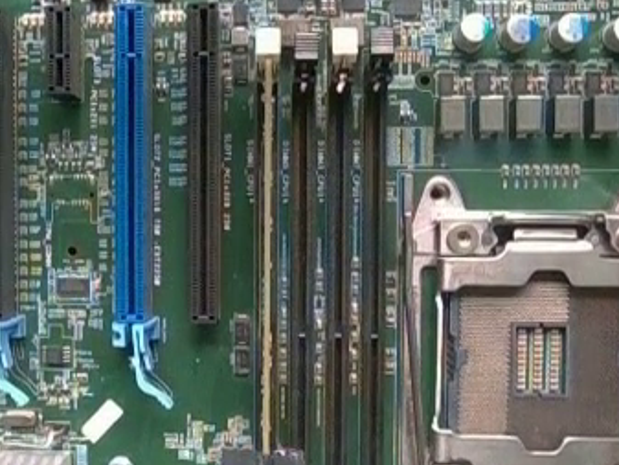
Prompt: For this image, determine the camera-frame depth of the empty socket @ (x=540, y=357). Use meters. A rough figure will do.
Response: 0.22 meters.

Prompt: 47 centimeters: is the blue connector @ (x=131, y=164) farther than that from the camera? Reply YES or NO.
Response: NO.

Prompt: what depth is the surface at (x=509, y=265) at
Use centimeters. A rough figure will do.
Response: 21 centimeters.

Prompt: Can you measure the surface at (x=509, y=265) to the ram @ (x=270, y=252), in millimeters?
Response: 67 millimeters.

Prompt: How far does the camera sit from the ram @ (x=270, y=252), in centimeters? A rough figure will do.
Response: 21 centimeters.

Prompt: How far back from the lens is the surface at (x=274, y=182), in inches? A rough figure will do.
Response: 8 inches.

